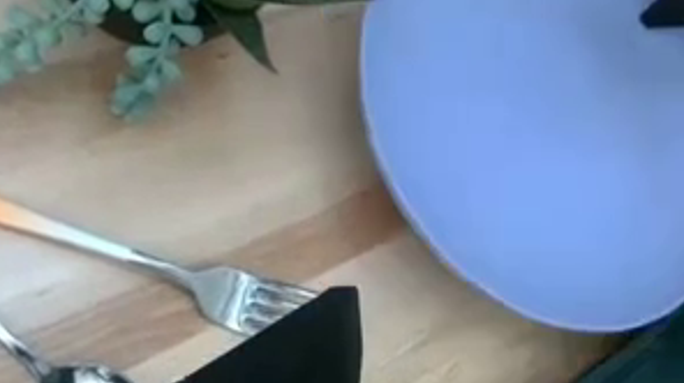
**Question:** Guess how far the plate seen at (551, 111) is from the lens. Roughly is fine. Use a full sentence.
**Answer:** The distance between the lens and the plate seen at (551, 111) is 438 millimeters.

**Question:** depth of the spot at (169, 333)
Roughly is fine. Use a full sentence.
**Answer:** By my estimate, the spot at (169, 333) is 327 millimeters from the camera.

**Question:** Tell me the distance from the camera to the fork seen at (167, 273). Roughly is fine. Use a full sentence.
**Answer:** From the viewpoint of this photo, the fork seen at (167, 273) is 333 millimeters away.

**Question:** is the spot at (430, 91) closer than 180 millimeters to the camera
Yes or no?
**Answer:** No.

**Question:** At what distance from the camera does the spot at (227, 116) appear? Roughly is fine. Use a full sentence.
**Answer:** The spot at (227, 116) appears at a camera distance of 366 millimeters.

